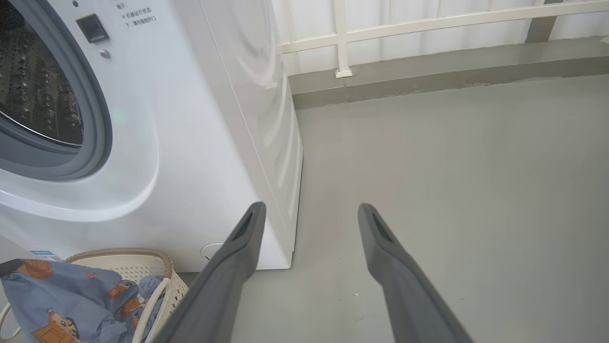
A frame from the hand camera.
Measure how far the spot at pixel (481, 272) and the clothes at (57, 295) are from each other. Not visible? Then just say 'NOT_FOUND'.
62.0 cm
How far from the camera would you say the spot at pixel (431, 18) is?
87.0 cm
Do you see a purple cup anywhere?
no
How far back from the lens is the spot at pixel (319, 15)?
90.6 cm
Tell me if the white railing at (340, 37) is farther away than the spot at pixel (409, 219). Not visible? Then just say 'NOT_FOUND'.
yes
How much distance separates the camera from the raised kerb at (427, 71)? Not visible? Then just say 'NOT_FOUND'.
93.3 cm
